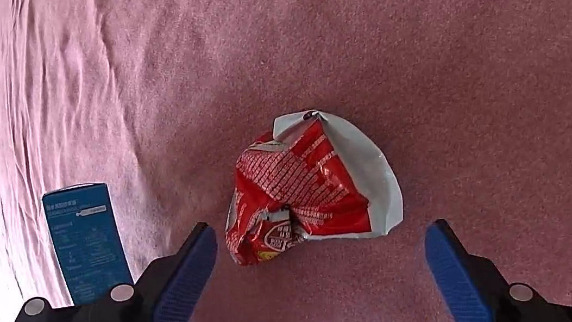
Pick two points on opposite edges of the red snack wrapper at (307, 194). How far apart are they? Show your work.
Actual span ≈ 5.8 cm
Edges: (290, 113), (318, 240)
Apparent span = √((318 − 290)² + (240 − 113)²) = 130 px
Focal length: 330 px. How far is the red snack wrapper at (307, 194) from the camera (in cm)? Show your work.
Distance = focal length × actual span / apparent span = 330 × 5.8 / 130 = 14.7 cm
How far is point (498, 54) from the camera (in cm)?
12.7
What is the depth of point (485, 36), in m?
0.129
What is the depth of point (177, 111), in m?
0.193
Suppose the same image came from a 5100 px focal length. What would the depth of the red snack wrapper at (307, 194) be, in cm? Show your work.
Distance = focal length × actual span / apparent span = 5100 × 5.8 / 130 = 227.5 cm
